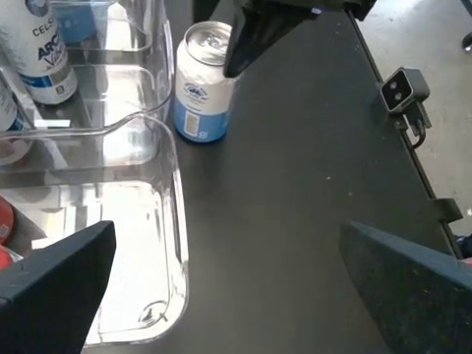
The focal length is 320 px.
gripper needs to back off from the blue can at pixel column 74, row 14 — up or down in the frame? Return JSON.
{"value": "down"}

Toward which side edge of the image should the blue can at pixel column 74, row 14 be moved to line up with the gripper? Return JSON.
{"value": "right"}

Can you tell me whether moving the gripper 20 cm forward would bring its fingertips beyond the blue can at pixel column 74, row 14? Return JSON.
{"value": false}

